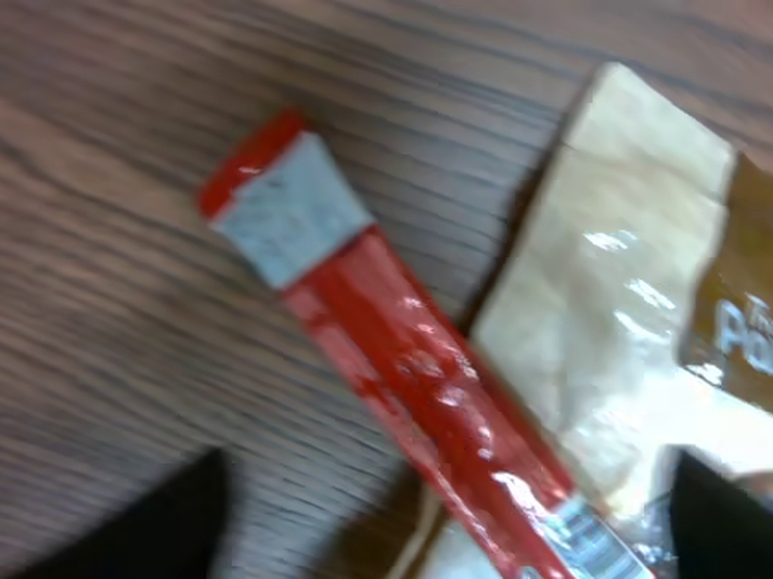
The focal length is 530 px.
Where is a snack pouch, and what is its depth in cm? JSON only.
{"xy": [715, 320], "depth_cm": 13.2}
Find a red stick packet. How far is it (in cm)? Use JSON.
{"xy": [279, 201], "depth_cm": 12.2}
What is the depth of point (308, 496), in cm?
14.7
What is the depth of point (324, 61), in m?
0.127
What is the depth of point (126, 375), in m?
0.135
